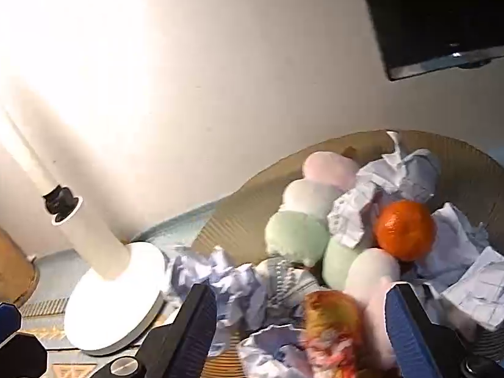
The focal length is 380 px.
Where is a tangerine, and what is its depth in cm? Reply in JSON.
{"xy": [405, 229], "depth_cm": 22.4}
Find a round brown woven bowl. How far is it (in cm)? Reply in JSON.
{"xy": [489, 178], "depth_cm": 26.3}
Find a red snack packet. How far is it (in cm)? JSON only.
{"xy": [337, 368], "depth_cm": 19.1}
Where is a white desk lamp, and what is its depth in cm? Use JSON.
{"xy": [111, 301], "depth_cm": 38.4}
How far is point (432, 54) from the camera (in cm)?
21.6
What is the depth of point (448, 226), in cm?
23.9
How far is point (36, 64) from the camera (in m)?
0.322
